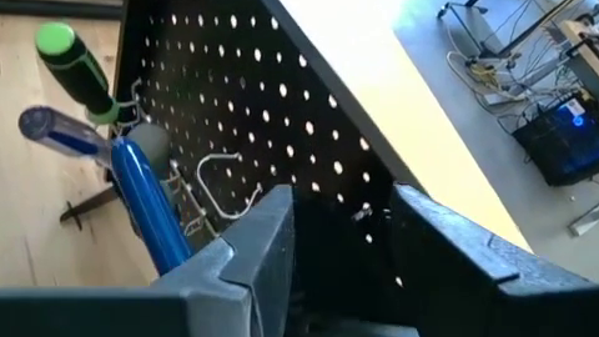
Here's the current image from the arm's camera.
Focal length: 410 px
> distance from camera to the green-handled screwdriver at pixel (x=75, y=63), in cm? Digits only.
25.2
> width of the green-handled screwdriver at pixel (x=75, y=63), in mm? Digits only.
28
